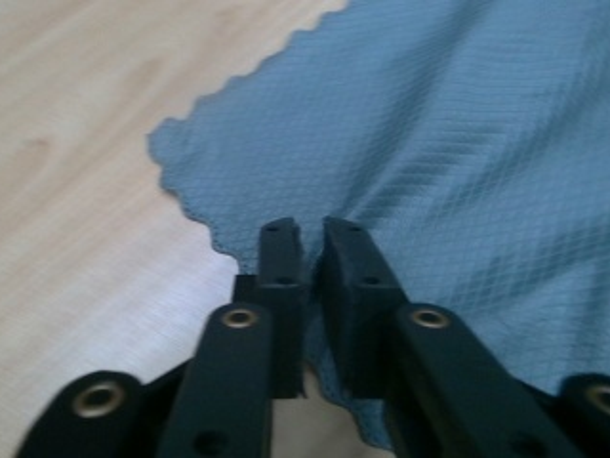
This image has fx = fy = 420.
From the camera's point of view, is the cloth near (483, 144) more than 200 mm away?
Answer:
No.
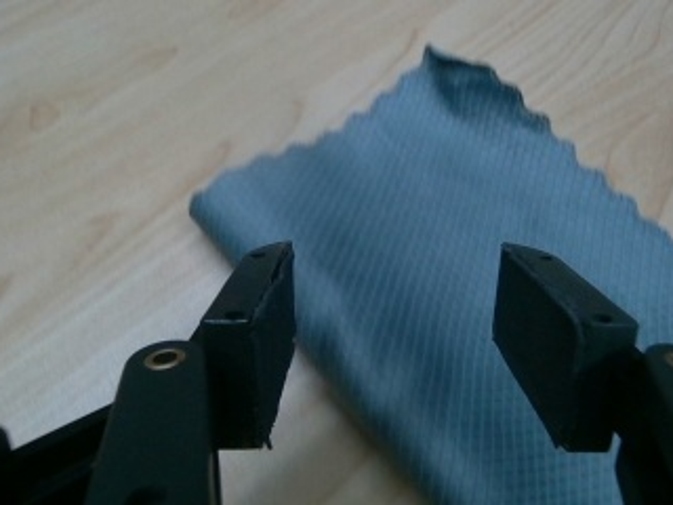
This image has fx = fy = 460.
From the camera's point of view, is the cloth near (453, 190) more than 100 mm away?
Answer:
Yes.
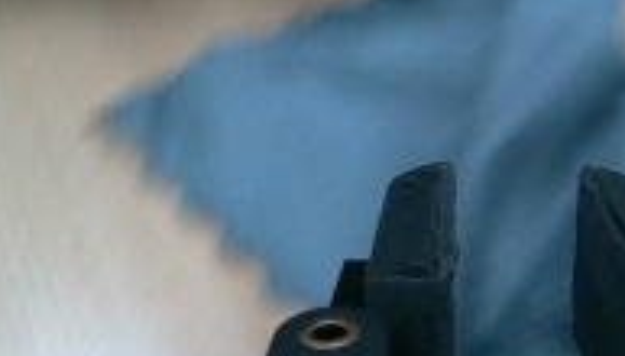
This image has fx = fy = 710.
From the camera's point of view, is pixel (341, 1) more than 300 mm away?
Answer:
No.
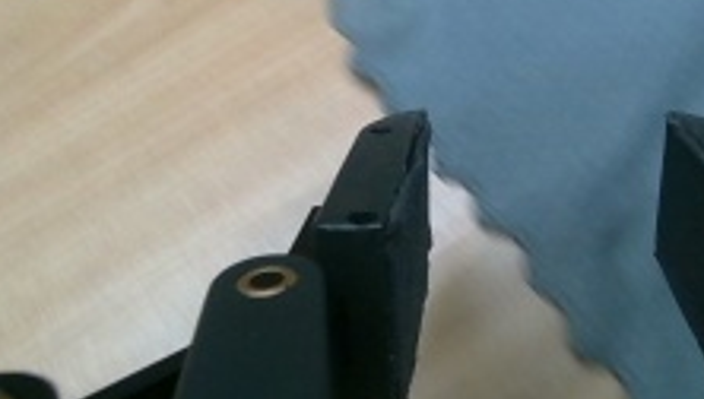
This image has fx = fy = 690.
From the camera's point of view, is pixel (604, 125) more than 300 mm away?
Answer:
No.
